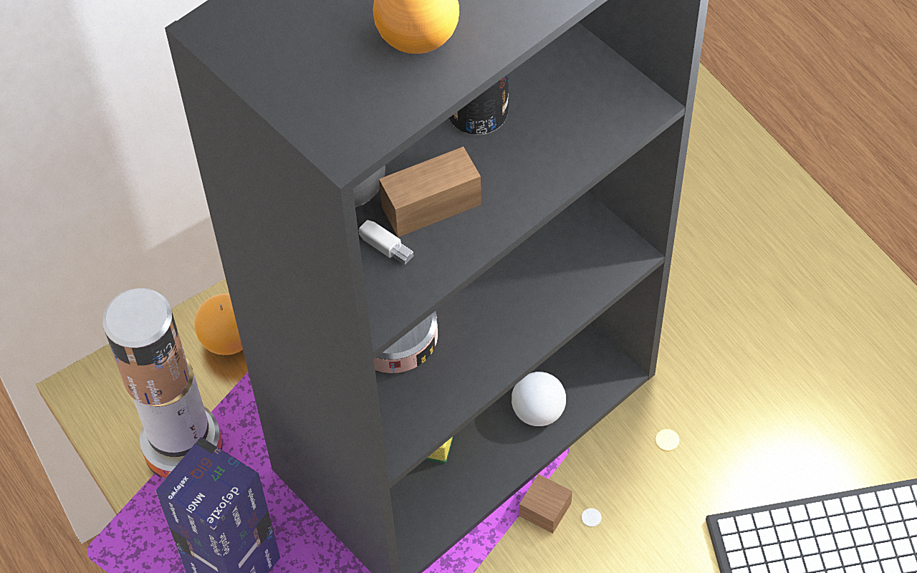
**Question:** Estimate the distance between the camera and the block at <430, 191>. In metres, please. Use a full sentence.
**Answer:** From the look of it, the block at <430, 191> is 1.49 metres from the camera.

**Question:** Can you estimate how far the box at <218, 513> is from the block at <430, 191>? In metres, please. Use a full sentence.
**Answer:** The segment joining the block at <430, 191> and the box at <218, 513> has a length of 0.41 metres.

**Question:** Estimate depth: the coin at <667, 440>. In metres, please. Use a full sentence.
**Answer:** From the viewpoint of this photo, the coin at <667, 440> is 1.96 metres away.

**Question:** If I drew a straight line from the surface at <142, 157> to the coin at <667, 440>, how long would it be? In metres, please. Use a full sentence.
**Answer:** Between the surface at <142, 157> and the coin at <667, 440>, the distance is 0.73 metres.

